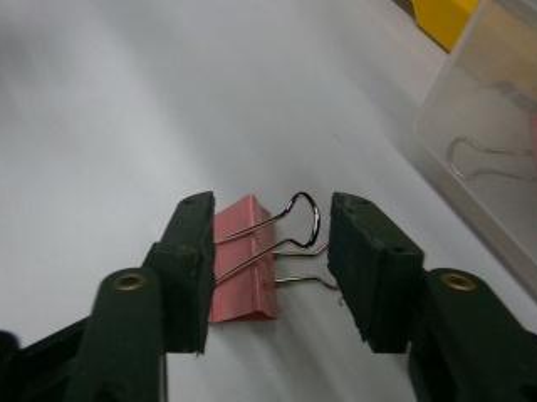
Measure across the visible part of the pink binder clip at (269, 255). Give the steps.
Physical span ≈ 4.0 cm
Opposite edges: (267, 212), (273, 319)
Apparent span = sqrt((273 - 267)^2 + (319 - 212)^2) = 107 px
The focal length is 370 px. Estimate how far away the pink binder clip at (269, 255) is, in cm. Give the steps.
Depth = focal length * physical span / apparent span = 370 * 4.0 / 107 = 13.8 cm
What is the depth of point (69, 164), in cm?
16.9
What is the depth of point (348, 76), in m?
0.187
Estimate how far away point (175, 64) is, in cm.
19.6
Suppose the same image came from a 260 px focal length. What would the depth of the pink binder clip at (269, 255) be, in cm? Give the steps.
Depth = focal length * physical span / apparent span = 260 * 4.0 / 107 = 9.7 cm
